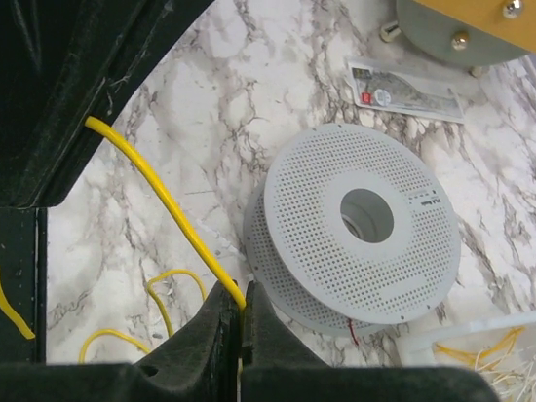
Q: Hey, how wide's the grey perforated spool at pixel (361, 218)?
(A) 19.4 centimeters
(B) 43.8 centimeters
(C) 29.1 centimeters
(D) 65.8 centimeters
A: A
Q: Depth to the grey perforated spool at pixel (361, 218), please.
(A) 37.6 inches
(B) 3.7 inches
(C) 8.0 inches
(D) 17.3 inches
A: D
